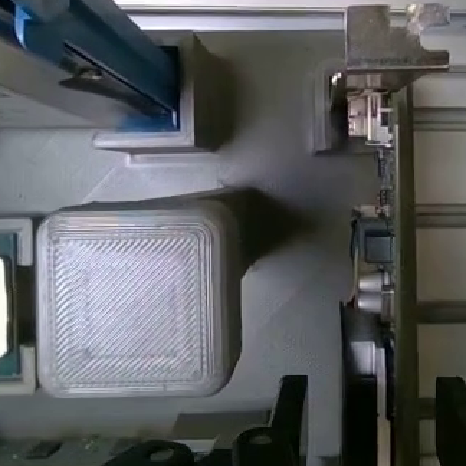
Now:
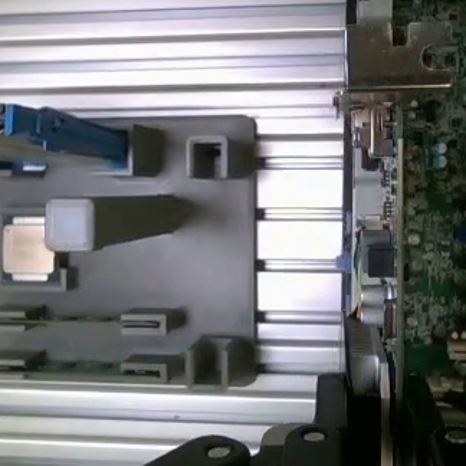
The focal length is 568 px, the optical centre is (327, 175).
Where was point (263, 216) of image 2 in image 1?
[433, 226]
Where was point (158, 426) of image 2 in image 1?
out of view
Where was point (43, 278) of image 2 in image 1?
out of view
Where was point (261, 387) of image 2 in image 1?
out of view
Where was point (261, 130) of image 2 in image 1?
hidden
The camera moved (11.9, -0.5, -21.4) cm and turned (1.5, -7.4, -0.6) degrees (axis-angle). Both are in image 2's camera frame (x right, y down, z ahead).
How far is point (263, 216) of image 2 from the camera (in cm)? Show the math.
In image 1: (433, 226)
Lens distortion: small
With the camera's turn undone = (433, 226) rotated by (-1.5, 7.4, 0.6) degrees = (511, 245)
Shift in x = 511 − 263 = 248 px
Pixels from centre = 511 − 327 = 184 px
Depth = (focal length × move right − pixels from centre × move ahead) / shift = (568 × 11.9 − 184 × (-21.4)) / 248 = (6759.2 − (-3937.6)) / 248 = 10696.8 / 248 = 43.1 cm
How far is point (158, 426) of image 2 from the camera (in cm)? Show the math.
In image 1: out of view, so can't triangulate
Estimated depth ≈ 43.3 cm
